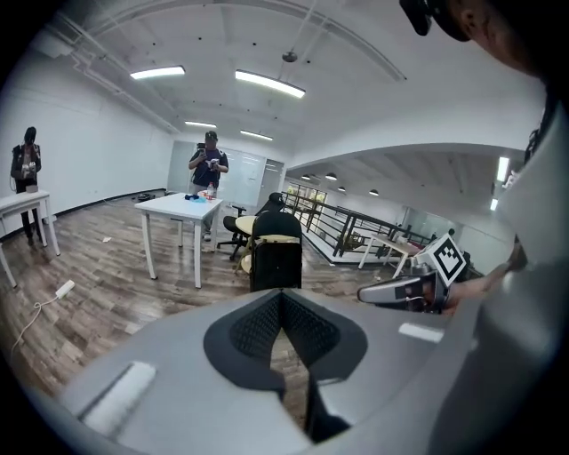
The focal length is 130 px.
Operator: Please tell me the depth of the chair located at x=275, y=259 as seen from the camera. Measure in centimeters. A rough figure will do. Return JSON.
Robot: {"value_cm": 101}
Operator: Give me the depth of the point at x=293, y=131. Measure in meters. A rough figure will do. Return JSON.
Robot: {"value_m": 5.10}
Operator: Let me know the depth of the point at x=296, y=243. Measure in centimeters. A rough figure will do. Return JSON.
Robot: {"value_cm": 107}
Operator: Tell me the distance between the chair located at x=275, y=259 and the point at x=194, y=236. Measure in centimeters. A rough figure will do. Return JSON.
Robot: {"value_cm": 176}
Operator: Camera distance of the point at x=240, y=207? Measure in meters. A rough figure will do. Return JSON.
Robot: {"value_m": 2.10}
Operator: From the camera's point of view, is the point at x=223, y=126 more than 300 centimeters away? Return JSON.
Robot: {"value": true}
